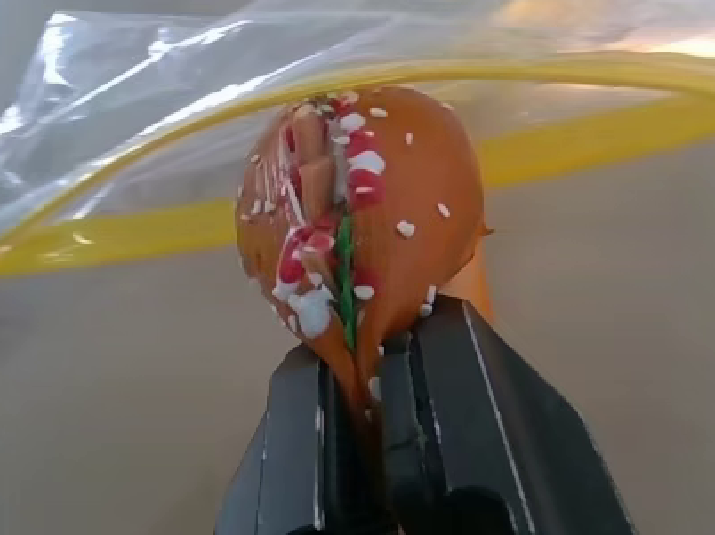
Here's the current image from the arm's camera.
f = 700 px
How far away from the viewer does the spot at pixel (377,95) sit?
~9.5 centimetres

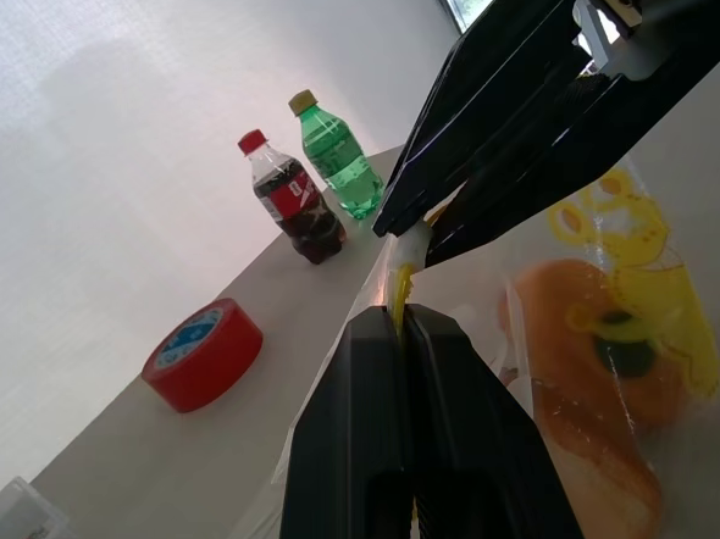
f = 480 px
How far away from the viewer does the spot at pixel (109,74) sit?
~71.8 centimetres

